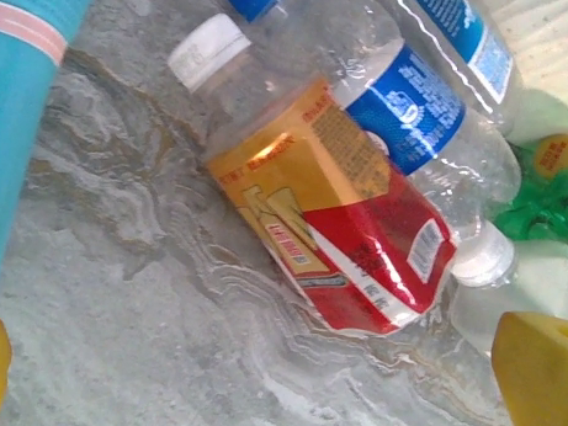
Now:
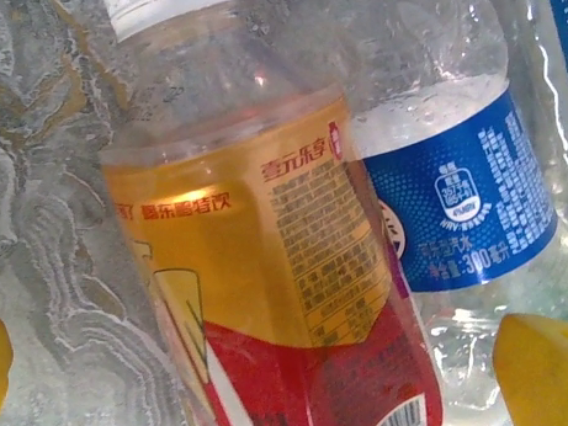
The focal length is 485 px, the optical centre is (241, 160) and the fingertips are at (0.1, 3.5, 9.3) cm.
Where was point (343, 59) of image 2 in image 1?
[310, 59]
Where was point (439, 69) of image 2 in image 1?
[364, 47]
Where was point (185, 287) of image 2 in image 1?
[285, 198]
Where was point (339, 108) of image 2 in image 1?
[323, 81]
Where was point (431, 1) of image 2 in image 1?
[345, 12]
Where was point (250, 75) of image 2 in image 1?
[269, 82]
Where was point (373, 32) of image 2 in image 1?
[321, 39]
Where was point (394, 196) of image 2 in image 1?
[370, 123]
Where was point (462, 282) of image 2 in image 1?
[427, 157]
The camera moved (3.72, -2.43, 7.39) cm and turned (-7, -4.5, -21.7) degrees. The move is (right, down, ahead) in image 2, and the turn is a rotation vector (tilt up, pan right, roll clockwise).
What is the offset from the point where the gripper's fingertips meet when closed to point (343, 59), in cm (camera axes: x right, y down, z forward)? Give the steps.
In image 1: (310, 59)
Lens distortion: small
With the camera's turn undone = (310, 59) rotated by (7, 4.5, 21.7) degrees = (397, 36)
Parallax in x = 397 - 343 = 54 px
Pixels from centre = 397 - 241 = 156 px
Depth = (focal length * move right - pixels from centre * move ahead) / parallax = (485 * 3.72 - 156 * 7.39) / 54 = (1804.2 - 1152.84) / 54 = 651.36 / 54 = 12.1 cm
Right of the camera = (x - centre x) * depth / focal length = (343 - 241) * 12.1 / 485 = 2.5 cm
Down from the camera = (y - centre y) * depth / focal length = (59 - 160) * 12.1 / 485 = -2.5 cm
From the fingertips = (right, down, depth) - fingertips = (2.5, -2.5, 12.1) - (0.1, 3.5, 9.3) = (2.4, -6.0, 2.8) cm
Is that point where the fingertips would close? no
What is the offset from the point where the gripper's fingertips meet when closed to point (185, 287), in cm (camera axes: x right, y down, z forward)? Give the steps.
In image 1: (285, 198)
Lens distortion: small
With the camera's turn undone = (285, 198) rotated by (7, 4.5, 21.7) degrees = (316, 161)
Parallax in x = 316 - 185 = 131 px
Pixels from centre = 316 - 241 = 75 px
Depth = (focal length * move right - pixels from centre * move ahead) / parallax = (485 * 3.72 - 75 * 7.39) / 131 = (1804.2 - 554.25) / 131 = 1249.95 / 131 = 9.5 cm
Right of the camera = (x - centre x) * depth / focal length = (185 - 241) * 9.5 / 485 = -1.1 cm
Down from the camera = (y - centre y) * depth / focal length = (287 - 160) * 9.5 / 485 = 2.5 cm
From the fingertips = (right, down, depth) - fingertips = (-1.1, 2.5, 9.5) - (0.1, 3.5, 9.3) = (-1.2, -1.0, 0.2) cm
Is that point where the fingertips would close? maybe
